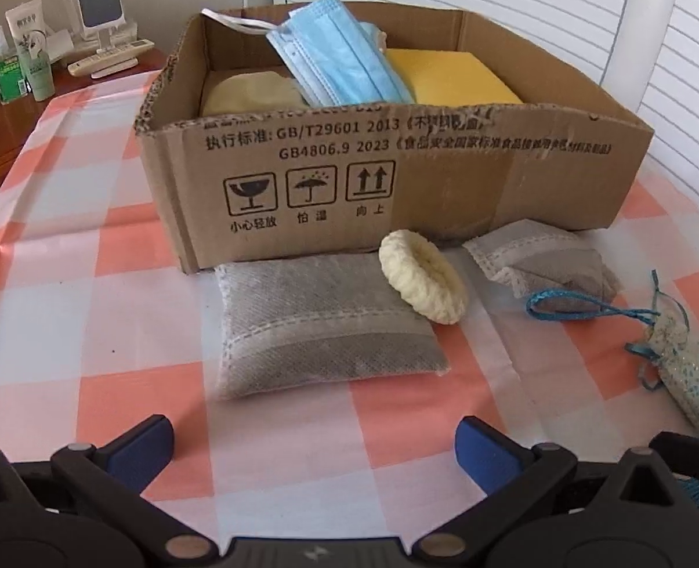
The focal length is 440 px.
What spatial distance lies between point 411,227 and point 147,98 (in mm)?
128

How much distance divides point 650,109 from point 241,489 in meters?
0.49

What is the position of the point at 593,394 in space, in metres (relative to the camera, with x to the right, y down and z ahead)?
(0.108, 0.046, 0.163)

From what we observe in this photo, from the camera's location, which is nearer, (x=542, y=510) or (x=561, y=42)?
(x=542, y=510)

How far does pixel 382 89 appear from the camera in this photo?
0.22 metres

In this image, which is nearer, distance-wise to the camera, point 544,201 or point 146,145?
point 146,145

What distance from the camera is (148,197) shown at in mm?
225

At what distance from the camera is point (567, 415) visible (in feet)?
0.51

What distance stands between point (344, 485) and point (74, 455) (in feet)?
0.29

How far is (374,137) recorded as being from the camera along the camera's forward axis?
0.509 feet

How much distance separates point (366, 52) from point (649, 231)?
219 mm

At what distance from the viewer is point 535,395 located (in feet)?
0.53

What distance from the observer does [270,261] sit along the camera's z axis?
18.6 cm

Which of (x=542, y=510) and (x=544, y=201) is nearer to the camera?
(x=542, y=510)

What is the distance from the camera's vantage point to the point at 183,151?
13.9 centimetres

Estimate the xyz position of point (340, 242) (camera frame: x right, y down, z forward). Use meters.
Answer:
(-0.004, -0.019, 0.192)

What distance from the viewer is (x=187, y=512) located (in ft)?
0.40

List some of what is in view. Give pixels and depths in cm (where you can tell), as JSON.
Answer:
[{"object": "cardboard box", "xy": [436, 183], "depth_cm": 17.9}, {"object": "cream knitted ring", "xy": [422, 275]}, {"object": "grey pouch", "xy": [320, 322], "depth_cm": 15.7}, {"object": "yellow sponge", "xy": [447, 75], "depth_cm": 25.1}, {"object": "blue face mask", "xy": [337, 61], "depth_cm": 21.7}]
